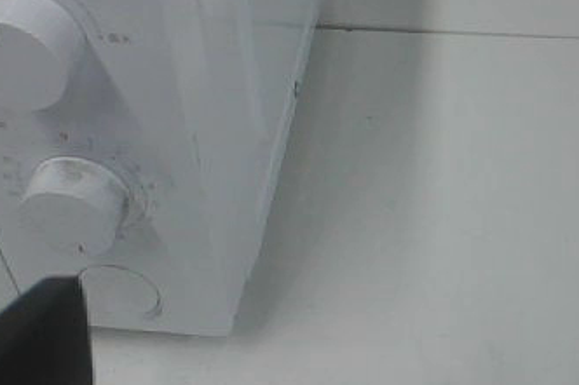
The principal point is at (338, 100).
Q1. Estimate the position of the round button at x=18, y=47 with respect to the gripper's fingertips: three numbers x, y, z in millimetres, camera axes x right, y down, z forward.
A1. (-95, -46, 141)

